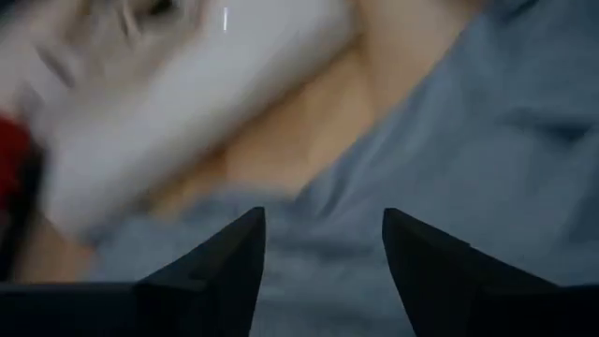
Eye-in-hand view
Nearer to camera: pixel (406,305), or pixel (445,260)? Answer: pixel (445,260)
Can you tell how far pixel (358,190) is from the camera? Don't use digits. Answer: one hundred seventy-seven millimetres
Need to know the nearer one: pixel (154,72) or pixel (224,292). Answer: pixel (224,292)
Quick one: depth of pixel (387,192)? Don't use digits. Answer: one hundred sixty-nine millimetres
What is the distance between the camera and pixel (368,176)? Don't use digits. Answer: one hundred seventy-eight millimetres
